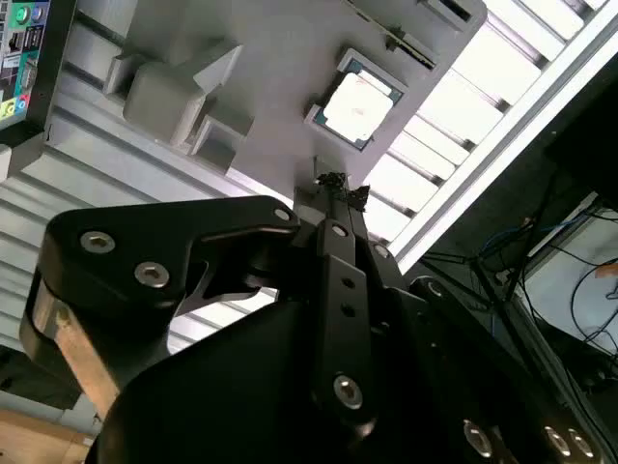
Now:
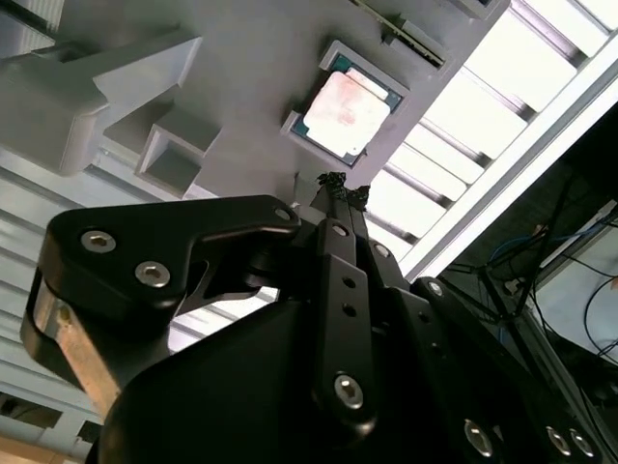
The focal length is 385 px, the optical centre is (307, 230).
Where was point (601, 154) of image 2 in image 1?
[583, 149]
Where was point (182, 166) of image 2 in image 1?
[223, 150]
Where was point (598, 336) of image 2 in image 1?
[584, 324]
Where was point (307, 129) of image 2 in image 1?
[326, 119]
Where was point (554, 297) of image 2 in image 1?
[542, 285]
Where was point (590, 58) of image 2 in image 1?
[551, 61]
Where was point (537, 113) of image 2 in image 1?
[511, 106]
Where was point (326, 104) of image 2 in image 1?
[342, 99]
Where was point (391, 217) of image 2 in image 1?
[392, 195]
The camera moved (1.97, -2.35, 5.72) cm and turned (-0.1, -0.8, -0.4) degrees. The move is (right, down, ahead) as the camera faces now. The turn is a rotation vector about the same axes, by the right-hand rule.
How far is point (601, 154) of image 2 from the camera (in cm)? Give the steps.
Match in image 1: (583, 149)
Lens distortion: small
Corrected for the turn = (583, 149) rotated by (0.1, 0.8, 0.4) degrees = (592, 149)
Shift in x = 592 - 601 = -9 px, too small to triangulate
Estimated depth ≈ 105.9 cm
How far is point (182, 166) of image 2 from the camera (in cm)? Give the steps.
Match in image 1: (223, 150)
Lens distortion: small
Corrected for the turn = (223, 150) rotated by (0.1, 0.8, 0.4) degrees = (229, 149)
Shift in x = 229 - 182 = 47 px
Pixels from centre = 229 - 307 = -78 px
Depth = (focal length × move right - pixels from centre × move ahead) / shift = (385 × 1.97 - (-78) × 5.72) / 47 = (758.45 - (-446.16)) / 47 = 1204.61 / 47 = 25.6 cm
